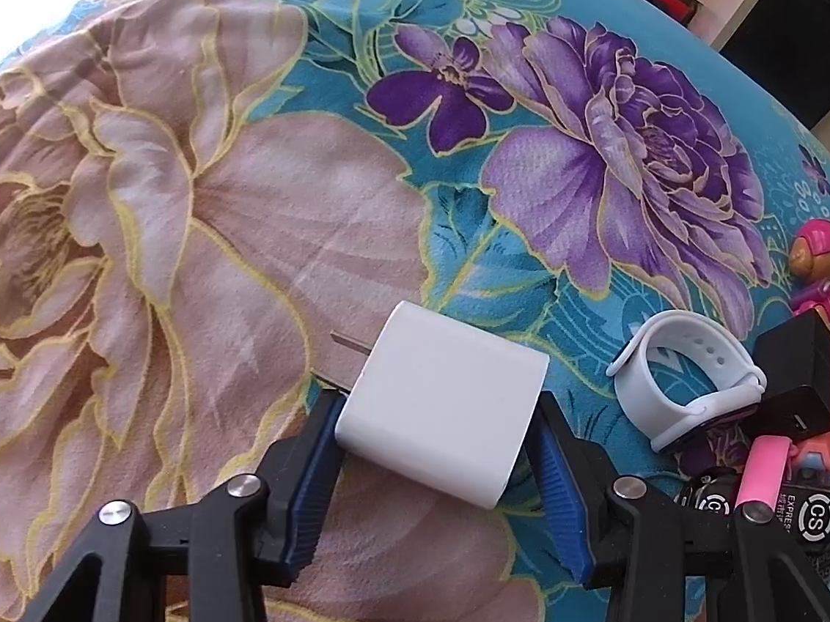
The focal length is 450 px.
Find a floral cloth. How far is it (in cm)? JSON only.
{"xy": [322, 114], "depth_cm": 16.6}
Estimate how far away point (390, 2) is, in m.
0.210
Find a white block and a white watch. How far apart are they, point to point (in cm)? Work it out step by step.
White block: pixel (441, 401), depth ≈ 10.4 cm
White watch: pixel (693, 335), depth ≈ 14.9 cm
Difference across the image ≈ 9.7 cm
Depth difference = 14.9 − 10.4 = 4.5 cm
Total distance = √(difference across the image² + depth difference²) = √(9.7² + 4.5²) = 10.7 cm
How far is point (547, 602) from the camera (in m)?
0.109
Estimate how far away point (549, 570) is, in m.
0.114
